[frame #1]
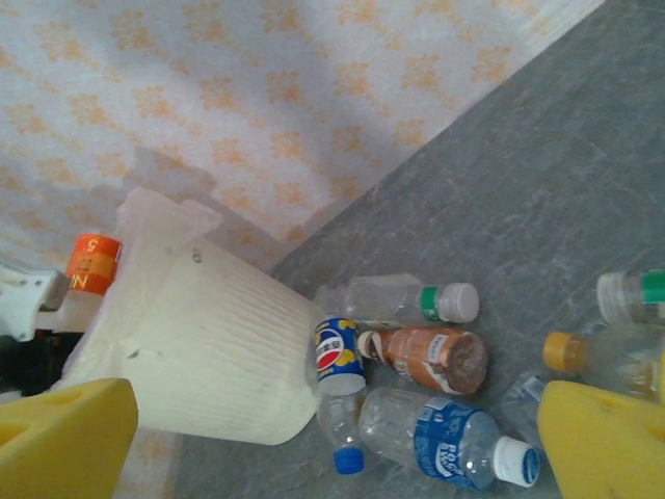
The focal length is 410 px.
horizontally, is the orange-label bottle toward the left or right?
Right.

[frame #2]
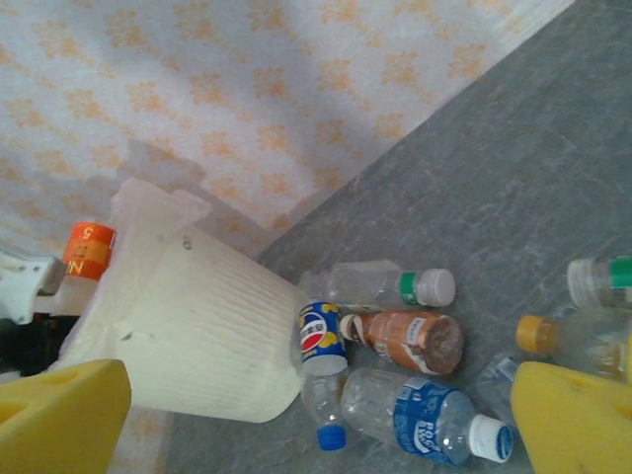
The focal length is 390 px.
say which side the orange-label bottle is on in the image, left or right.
Right.

